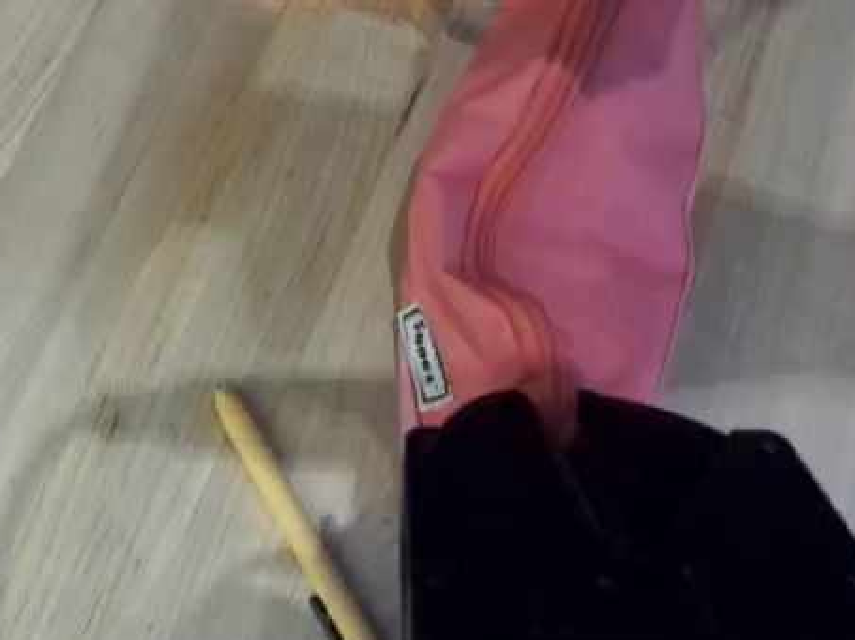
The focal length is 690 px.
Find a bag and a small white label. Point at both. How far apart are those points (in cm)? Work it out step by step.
Bag: at (546, 274), depth ~ 20.8 cm
Small white label: at (423, 359), depth ~ 20.9 cm
Offset in the image plane ~ 4.5 cm
Depth offset = 20.9 - 20.8 = 0.1 cm
Straight-line distance = sqrt(offset in the image plane**2 + depth offset**2) = sqrt(4.5**2 + 0.1**2) = 4.5 cm
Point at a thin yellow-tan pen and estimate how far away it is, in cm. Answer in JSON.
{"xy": [244, 435], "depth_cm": 25.3}
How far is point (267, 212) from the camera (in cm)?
27.7
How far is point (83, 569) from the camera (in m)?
0.248
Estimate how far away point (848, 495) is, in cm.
27.3
